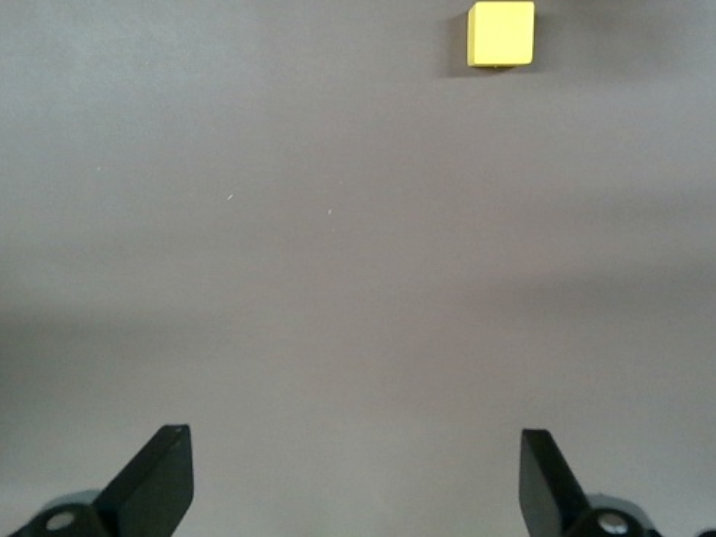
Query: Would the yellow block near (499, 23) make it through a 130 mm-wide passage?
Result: Yes.
